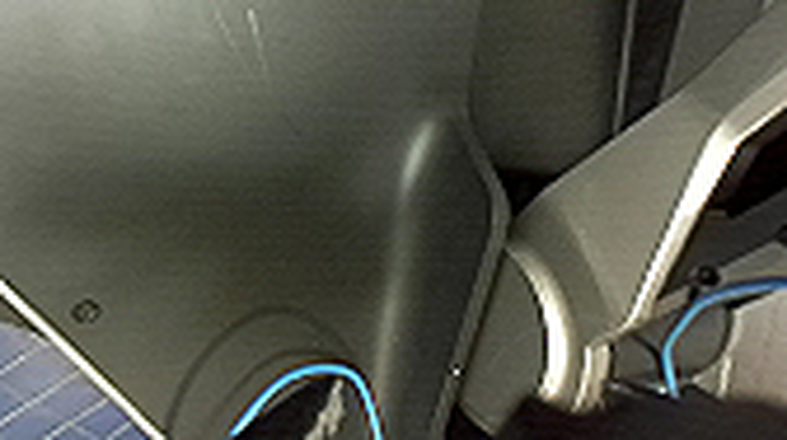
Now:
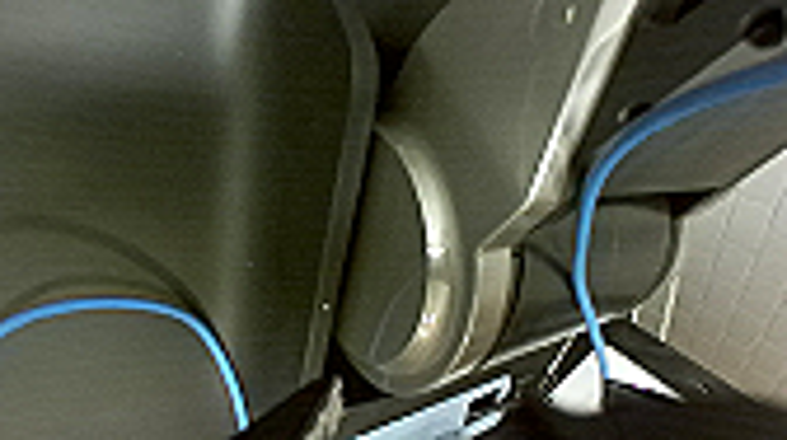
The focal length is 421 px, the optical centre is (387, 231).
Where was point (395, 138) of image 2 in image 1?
[521, 257]
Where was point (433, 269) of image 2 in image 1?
[553, 356]
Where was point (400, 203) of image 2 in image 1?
[525, 305]
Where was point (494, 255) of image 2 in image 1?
[599, 349]
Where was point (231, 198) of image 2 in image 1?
[391, 291]
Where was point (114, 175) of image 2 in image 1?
[324, 280]
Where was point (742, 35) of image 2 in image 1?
[775, 231]
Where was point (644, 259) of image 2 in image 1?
[705, 341]
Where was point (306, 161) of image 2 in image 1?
[452, 269]
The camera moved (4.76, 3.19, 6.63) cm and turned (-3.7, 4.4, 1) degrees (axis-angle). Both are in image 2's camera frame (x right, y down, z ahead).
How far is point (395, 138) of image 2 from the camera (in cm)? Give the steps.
Match in image 1: (521, 257)
Lens distortion: small
Without the rotation = (521, 257) rotated by (3.7, -4.4, -1) degrees = (486, 227)
Shift in x = 486 - 395 = 91 px
Pixels from centre = 486 - 387 = 99 px
Depth = (focal length · move right - pixels from centre · move ahead) / shift = (421 · 4.76 - 99 · 6.63) / 91 = (2003.96 - 656.37) / 91 = 1347.59 / 91 = 14.8 cm
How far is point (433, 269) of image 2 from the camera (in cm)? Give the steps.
Match in image 1: (553, 356)
Lens distortion: small
Without the rotation = (553, 356) rotated by (3.7, -4.4, -1) degrees = (516, 322)
Shift in x = 516 - 433 = 83 px
Pixels from centre = 516 - 387 = 129 px
Depth = (focal length · move right - pixels from centre · move ahead) / shift = (421 · 4.76 - 129 · 6.63) / 83 = (2003.96 - 855.27) / 83 = 1148.69 / 83 = 13.8 cm
